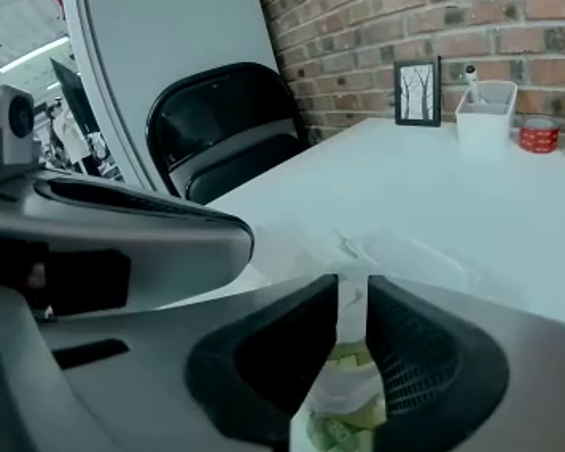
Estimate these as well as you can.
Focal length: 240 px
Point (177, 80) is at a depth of 0.568 metres.
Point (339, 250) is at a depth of 0.262 metres.
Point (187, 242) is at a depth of 0.093 metres.
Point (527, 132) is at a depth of 0.216 metres.
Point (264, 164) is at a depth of 0.726 metres.
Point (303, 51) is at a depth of 0.639 metres.
